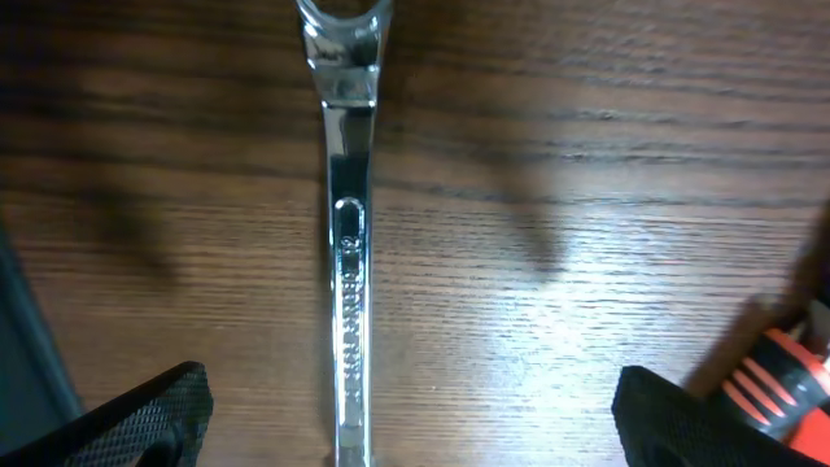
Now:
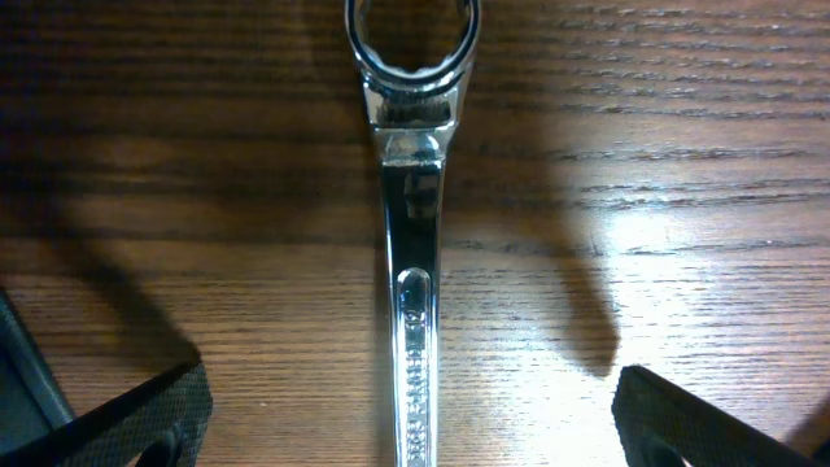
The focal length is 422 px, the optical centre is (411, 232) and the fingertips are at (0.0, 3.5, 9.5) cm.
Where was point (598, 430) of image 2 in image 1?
[520, 367]
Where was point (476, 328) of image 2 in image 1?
[408, 264]
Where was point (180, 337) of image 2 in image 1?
[150, 258]
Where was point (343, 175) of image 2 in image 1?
[294, 114]
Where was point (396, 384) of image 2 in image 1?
[334, 313]
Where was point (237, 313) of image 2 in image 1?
[200, 237]
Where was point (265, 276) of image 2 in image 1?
[225, 204]
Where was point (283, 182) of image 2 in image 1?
[243, 117]
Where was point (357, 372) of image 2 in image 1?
[304, 300]
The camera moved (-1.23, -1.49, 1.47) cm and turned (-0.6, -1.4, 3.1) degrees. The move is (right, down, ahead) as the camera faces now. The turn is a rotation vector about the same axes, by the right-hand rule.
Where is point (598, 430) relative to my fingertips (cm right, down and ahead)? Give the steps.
Match in image 1: (520, 367)
Lens distortion: small
With the camera's turn undone = (520, 367) rotated by (0.6, 1.4, -3.1) degrees = (538, 357)
Parallax in y = 357 - 430 = -73 px
Pixels from centre = 357 - 232 = 125 px
Depth = (focal length * move down - pixels from centre * move ahead) / parallax = (422 * (-1.49) - 125 * 1.47) / (-73) = (-628.78 - 183.75) / (-73) = -812.53 / (-73) = 11.1 cm
Right of the camera = (x - centre x) * depth / focal length = (598 - 411) * 11.1 / 422 = 4.9 cm
Down from the camera = (y - centre y) * depth / focal length = (430 - 232) * 11.1 / 422 = 5.2 cm
From the fingertips = (right, down, depth) - fingertips = (4.9, 5.2, 11.1) - (0.0, 3.5, 9.5) = (4.9, 1.7, 1.6) cm
If I closed now, would that point be between the fingertips? no
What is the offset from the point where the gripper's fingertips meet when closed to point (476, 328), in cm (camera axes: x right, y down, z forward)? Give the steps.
Match in image 1: (408, 264)
Lens distortion: small
With the camera's turn undone = (408, 264) rotated by (0.6, 1.4, -3.1) degrees = (420, 259)
Parallax in y = 259 - 328 = -69 px
Pixels from centre = 259 - 232 = 27 px
Depth = (focal length * move down - pixels from centre * move ahead) / parallax = (422 * (-1.49) - 27 * 1.47) / (-69) = (-628.78 - 39.69) / (-69) = -668.47 / (-69) = 9.7 cm
Right of the camera = (x - centre x) * depth / focal length = (476 - 411) * 9.7 / 422 = 1.5 cm
Down from the camera = (y - centre y) * depth / focal length = (328 - 232) * 9.7 / 422 = 2.2 cm
From the fingertips = (right, down, depth) - fingertips = (1.5, 2.2, 9.7) - (0.0, 3.5, 9.5) = (1.5, -1.3, 0.2) cm
If I closed now, would that point be between the fingertips? maybe
